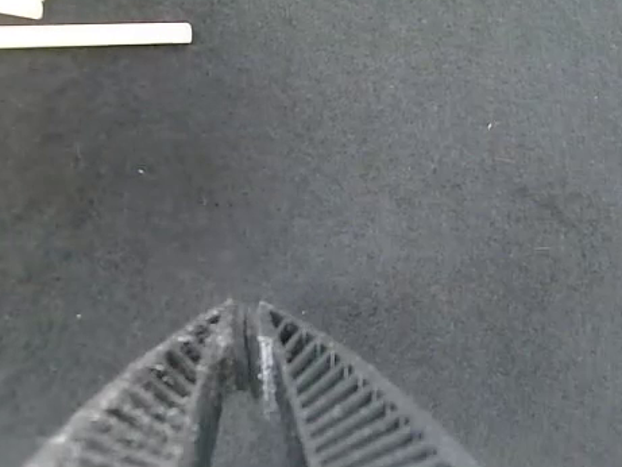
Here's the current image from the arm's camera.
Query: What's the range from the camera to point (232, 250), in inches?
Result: 6.8in from the camera.
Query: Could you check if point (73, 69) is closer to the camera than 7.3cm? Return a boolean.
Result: false
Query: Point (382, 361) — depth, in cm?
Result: That's 17.6cm.
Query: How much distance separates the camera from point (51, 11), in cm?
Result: 17.7cm or so.
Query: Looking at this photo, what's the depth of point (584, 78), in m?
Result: Close to 0.222m.
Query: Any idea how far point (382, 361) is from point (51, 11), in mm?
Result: I get 139mm.
